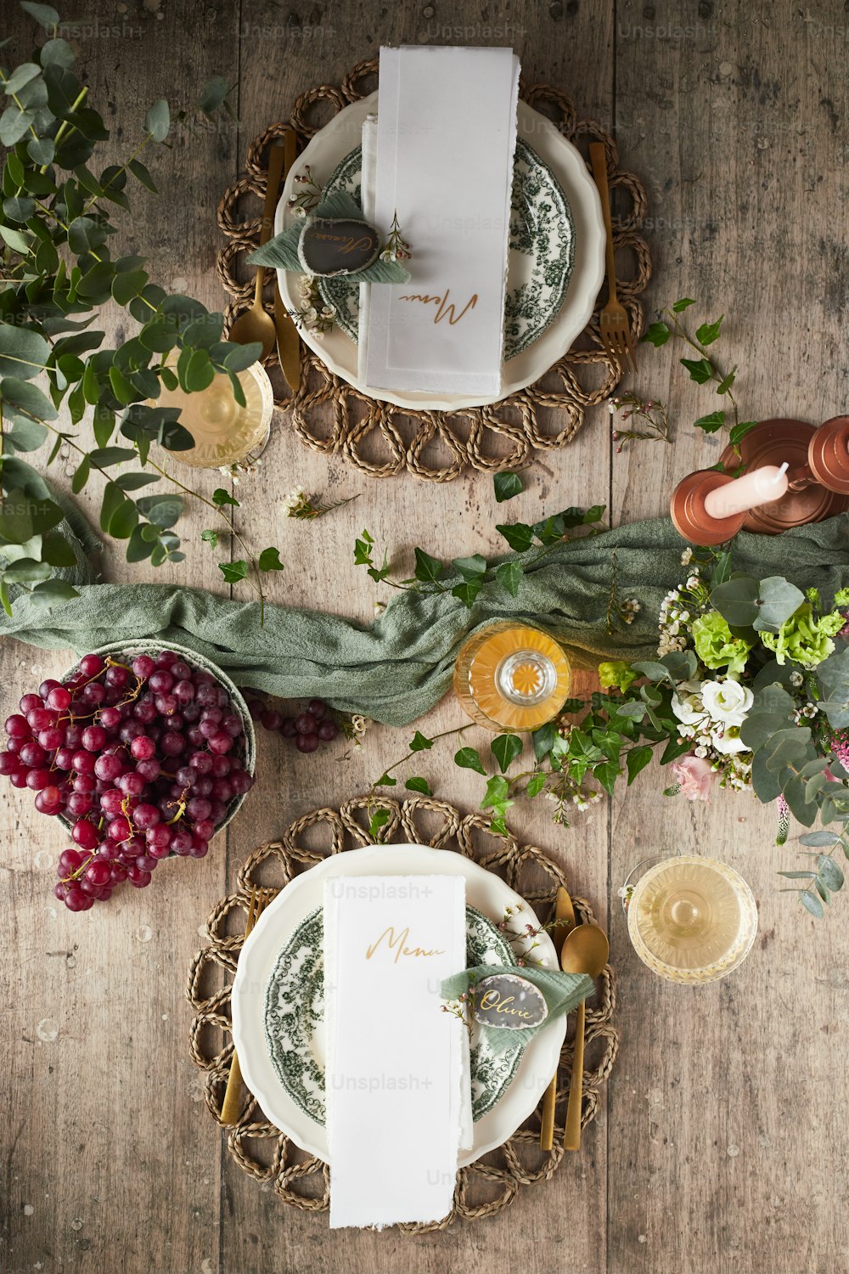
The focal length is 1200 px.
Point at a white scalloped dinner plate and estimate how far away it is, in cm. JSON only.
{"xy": [312, 899], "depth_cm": 97.9}
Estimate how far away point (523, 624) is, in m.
0.97
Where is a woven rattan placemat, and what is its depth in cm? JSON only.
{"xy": [306, 854], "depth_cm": 100.5}
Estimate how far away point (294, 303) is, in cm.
97.4
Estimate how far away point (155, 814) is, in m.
0.91
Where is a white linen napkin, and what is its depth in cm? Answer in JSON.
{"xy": [392, 1046], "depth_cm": 95.9}
